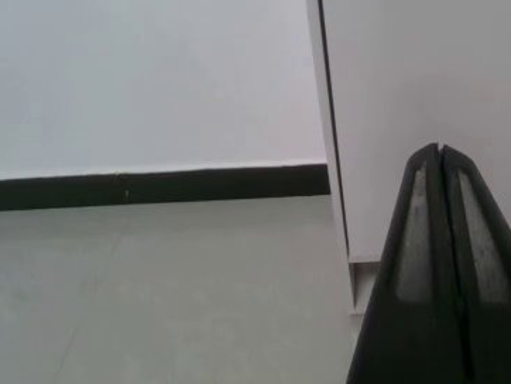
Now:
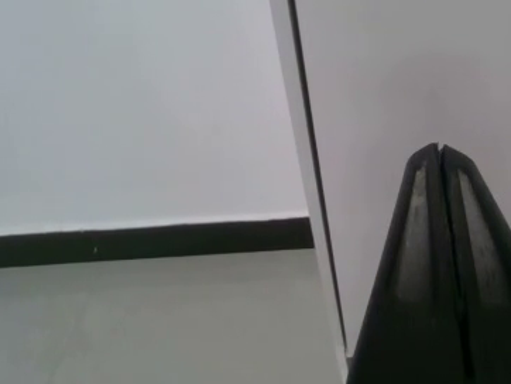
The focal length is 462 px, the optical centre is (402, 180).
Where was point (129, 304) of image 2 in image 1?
[158, 239]
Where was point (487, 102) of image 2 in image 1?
[460, 13]
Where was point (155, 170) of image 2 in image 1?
[184, 116]
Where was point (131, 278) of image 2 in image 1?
[159, 218]
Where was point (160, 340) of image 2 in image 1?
[186, 267]
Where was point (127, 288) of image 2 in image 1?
[156, 226]
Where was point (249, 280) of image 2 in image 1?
[263, 219]
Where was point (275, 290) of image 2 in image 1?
[287, 227]
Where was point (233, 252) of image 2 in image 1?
[249, 196]
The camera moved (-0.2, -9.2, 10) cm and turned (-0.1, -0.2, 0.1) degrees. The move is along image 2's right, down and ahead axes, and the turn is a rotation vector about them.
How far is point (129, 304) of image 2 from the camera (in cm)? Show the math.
Match in image 1: (158, 239)
Lens distortion: small
With the camera's turn undone = (158, 239) rotated by (0.1, 0.2, -0.1) degrees = (160, 238)
Shift in y = 238 - 304 = -66 px
Pixels from centre = 238 - 180 = 58 px
Depth = (focal length · move down - pixels from centre · move ahead) / shift = (462 · (-9.2) - 58 · 10) / (-66) = (-4250.4 - 580) / (-66) = -4830.4 / (-66) = 73.2 cm
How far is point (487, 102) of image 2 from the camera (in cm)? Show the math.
Match in image 1: (460, 13)
Lens distortion: small
With the camera's turn undone = (460, 13) rotated by (0.1, 0.2, -0.1) degrees = (461, 12)
Shift in y = 12 - 102 = -90 px
Pixels from centre = 12 - 180 = -168 px
Depth = (focal length · move down - pixels from centre · move ahead) / shift = (462 · (-9.2) - (-168) · 10) / (-90) = (-4250.4 - (-1680)) / (-90) = -2570.4 / (-90) = 28.6 cm
